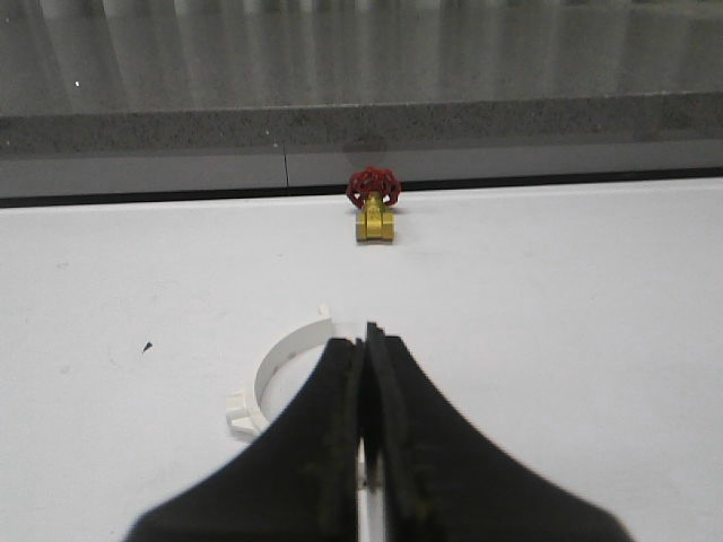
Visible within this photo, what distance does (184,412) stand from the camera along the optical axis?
33.2cm

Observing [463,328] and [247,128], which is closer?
[463,328]

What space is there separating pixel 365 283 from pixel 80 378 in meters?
0.209

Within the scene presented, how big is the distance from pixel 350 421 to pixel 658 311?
378mm

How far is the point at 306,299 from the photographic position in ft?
1.399

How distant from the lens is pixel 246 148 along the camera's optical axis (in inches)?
22.07

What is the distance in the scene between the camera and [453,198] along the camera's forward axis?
1.870 feet

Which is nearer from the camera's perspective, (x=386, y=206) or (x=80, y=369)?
(x=80, y=369)

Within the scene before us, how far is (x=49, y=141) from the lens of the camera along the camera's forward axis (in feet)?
1.786

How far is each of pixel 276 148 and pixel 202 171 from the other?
0.266 ft

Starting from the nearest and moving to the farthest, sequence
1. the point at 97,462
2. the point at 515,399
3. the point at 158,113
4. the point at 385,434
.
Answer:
the point at 385,434 < the point at 97,462 < the point at 515,399 < the point at 158,113

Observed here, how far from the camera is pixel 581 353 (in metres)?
0.364

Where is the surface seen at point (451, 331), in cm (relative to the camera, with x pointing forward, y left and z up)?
(38.9, -6.2, -6.0)

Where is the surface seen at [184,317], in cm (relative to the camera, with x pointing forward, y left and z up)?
(41.3, 13.2, -5.3)

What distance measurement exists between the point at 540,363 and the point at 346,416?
0.299 metres

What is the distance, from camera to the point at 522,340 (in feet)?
1.239

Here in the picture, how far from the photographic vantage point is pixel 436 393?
0.313 ft

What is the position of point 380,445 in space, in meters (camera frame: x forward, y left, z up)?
(0.092, -0.003, -0.033)

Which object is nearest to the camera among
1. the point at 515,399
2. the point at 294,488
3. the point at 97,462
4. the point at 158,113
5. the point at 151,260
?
the point at 294,488

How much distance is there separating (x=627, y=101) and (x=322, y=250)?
0.327 m

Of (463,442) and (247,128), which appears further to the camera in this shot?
(247,128)

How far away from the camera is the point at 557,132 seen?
0.556 meters

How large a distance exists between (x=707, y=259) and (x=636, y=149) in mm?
168
